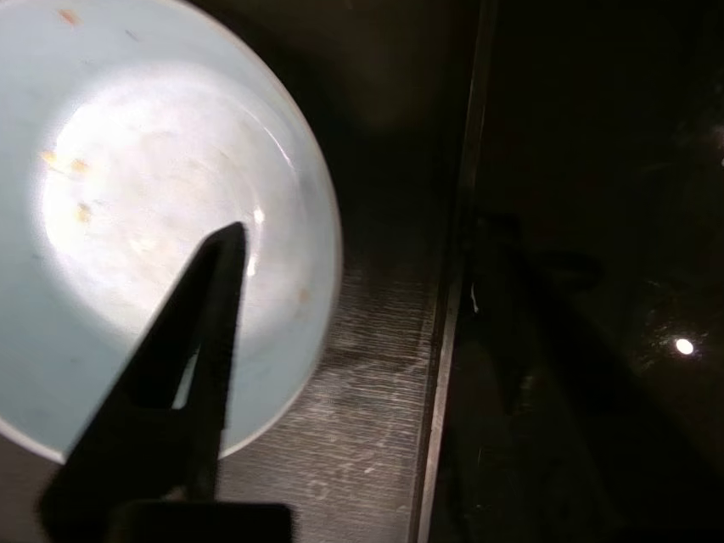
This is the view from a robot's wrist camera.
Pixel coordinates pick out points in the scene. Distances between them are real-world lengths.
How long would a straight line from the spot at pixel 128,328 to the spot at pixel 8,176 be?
57 millimetres
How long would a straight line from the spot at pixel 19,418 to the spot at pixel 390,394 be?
112 millimetres
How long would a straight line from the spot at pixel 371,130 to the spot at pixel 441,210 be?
34 millimetres
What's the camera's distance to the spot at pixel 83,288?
164 millimetres
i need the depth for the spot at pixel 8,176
147 millimetres
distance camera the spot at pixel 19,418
137 millimetres
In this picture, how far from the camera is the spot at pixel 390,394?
188 millimetres
